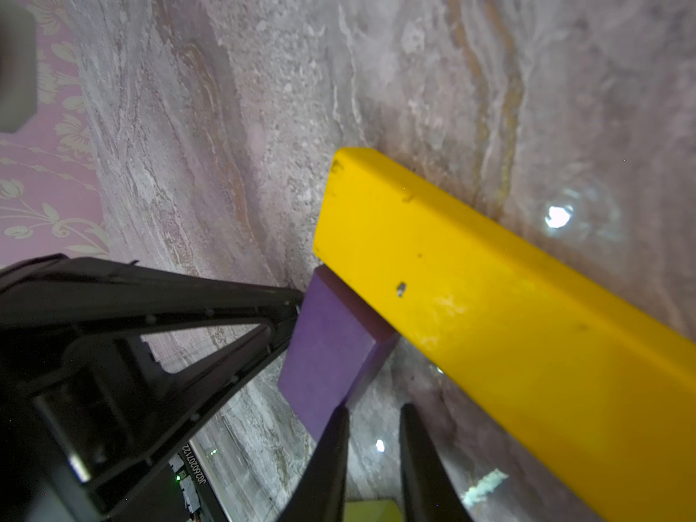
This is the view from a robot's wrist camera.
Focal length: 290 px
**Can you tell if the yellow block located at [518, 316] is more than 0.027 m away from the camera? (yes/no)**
Yes.

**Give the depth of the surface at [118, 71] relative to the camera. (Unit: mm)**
207 mm.

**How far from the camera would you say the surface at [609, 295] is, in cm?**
4.8 cm.

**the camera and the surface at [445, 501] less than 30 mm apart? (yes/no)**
No.

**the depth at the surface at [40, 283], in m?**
0.089 m.

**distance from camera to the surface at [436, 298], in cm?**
6.0 cm.

